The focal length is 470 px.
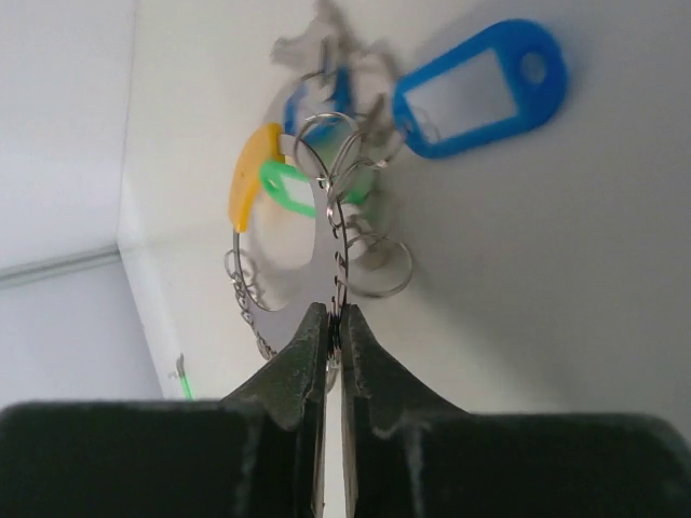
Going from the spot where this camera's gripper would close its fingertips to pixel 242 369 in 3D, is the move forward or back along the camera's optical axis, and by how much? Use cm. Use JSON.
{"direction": "forward", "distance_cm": 19.3}

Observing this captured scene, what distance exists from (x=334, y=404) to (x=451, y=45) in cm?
8.7

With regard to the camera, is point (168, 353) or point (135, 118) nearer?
point (135, 118)

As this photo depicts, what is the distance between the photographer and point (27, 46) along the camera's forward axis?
1.108 feet

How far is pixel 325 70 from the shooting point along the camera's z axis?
0.495 feet

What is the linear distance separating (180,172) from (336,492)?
316mm

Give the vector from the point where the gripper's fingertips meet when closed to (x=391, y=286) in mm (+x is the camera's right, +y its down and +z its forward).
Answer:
(19, -8, 5)

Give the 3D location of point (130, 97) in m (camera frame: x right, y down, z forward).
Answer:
(-0.208, -0.156, 0.443)

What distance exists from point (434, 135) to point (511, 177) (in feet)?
0.08

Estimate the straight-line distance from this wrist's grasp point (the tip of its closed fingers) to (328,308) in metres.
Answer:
0.003

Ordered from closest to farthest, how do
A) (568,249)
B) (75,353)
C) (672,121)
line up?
(672,121)
(568,249)
(75,353)

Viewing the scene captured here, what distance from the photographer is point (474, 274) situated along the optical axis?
0.401 feet

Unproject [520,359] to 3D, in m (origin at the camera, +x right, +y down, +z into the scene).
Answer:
(0.044, 0.025, 0.116)

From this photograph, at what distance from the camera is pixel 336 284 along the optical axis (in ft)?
0.47

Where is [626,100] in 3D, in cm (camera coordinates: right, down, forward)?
(5.0, -2.8, 8.2)

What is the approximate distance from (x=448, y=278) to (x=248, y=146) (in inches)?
3.99

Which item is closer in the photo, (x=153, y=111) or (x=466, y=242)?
(x=466, y=242)

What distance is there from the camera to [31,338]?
0.87 m

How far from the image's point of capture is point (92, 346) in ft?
2.98

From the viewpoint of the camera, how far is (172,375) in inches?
26.78

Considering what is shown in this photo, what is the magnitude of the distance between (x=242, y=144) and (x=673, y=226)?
7.73 inches

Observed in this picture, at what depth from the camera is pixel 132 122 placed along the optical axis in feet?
1.53

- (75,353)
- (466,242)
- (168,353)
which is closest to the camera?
(466,242)

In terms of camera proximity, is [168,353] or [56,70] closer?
[56,70]

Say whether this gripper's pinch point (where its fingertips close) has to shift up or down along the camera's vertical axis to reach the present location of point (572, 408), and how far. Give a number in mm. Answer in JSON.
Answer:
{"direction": "down", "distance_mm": 17}

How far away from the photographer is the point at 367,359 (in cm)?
9.6

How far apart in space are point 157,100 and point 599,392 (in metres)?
0.36
